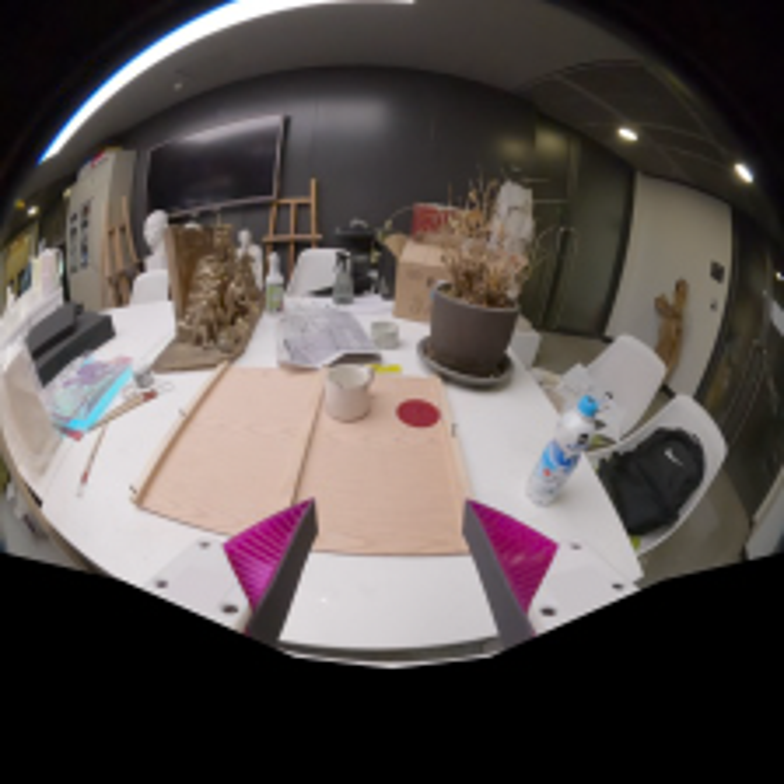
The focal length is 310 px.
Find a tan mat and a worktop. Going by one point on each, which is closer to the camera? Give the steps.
Tan mat: at (316, 456), depth ≈ 51.1 cm
Worktop: at (386, 603), depth ≈ 31.2 cm
Comparison: 31.2 < 51.1
Closer to the camera: worktop
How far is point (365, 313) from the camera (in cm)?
111.2
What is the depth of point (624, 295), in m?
3.058
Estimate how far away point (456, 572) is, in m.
0.355
